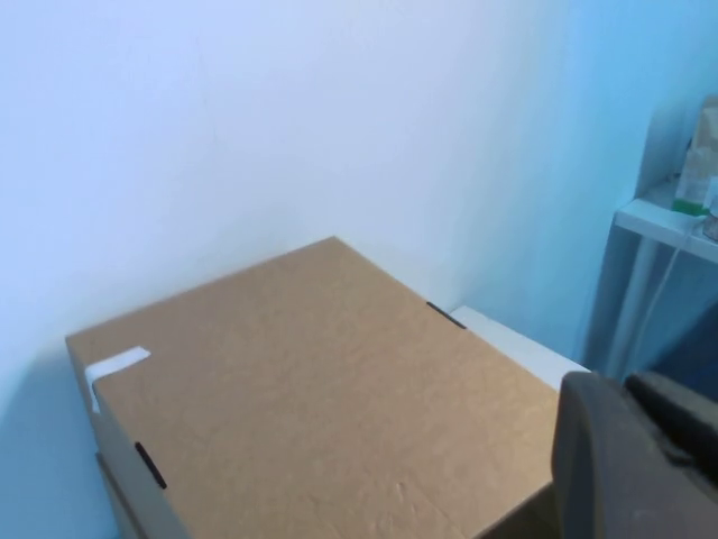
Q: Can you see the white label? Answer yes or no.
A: yes
